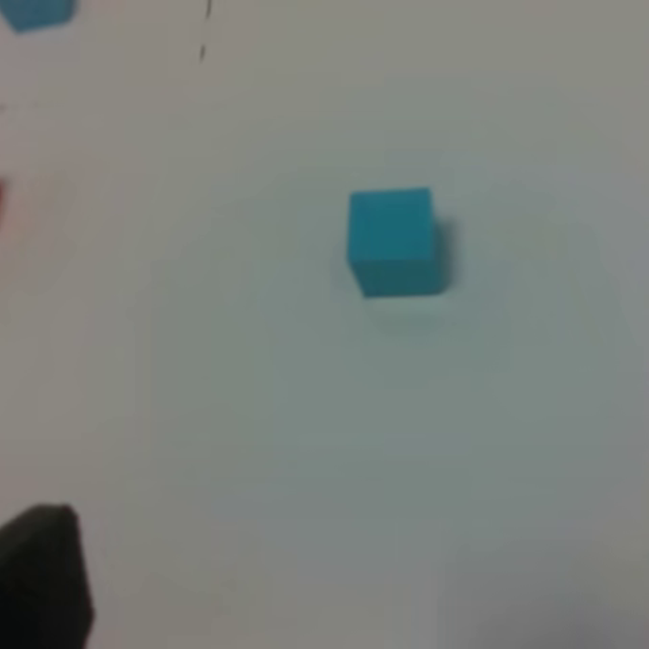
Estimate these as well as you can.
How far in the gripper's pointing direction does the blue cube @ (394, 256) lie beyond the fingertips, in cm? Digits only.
26.3
